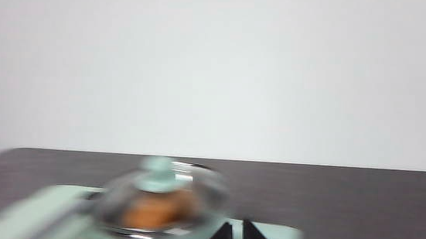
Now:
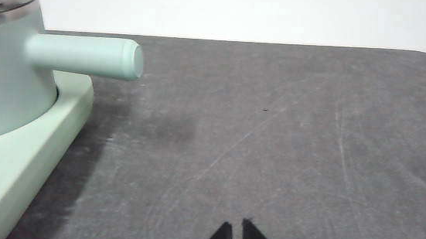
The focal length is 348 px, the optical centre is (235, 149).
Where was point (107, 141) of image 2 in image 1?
out of view
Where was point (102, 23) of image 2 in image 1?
[251, 154]
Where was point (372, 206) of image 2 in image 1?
out of view
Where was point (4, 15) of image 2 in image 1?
[214, 215]
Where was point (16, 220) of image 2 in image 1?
out of view
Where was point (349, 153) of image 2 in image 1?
out of view
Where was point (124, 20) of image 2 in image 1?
[268, 152]
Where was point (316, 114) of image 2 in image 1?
out of view
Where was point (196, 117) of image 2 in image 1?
out of view
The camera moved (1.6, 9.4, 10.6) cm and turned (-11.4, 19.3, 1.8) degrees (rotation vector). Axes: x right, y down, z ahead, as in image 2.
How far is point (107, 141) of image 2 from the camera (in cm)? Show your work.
In image 1: out of view, so can't triangulate
Depth ≈ 36.6 cm
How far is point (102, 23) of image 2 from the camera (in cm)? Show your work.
In image 1: (251, 154)
Lens distortion: small
Corrected for the turn = (251, 154) rotated by (11.4, -19.3, -1.8) degrees = (129, 83)
Disparity in y = 83 - 23 = 60 px
Pixels from centre = 83 - 149 = -66 px
Depth = (focal length · move down - pixels from centre · move ahead) / disparity = (348 · 9.4 - (-66) · 10.6) / 60 = (3271.2 - (-699.6)) / 60 = 3970.8 / 60 = 66.2 cm
